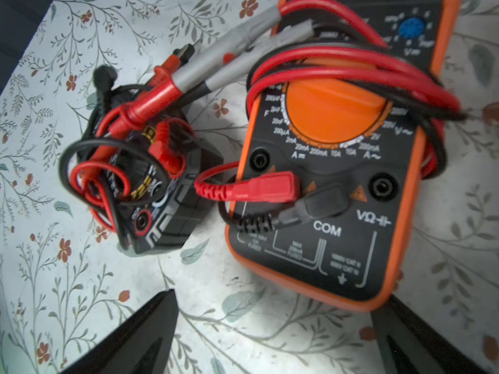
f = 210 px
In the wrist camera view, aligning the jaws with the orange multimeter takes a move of 2 cm right and 7 cm up.
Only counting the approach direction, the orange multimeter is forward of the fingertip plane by 3 cm.
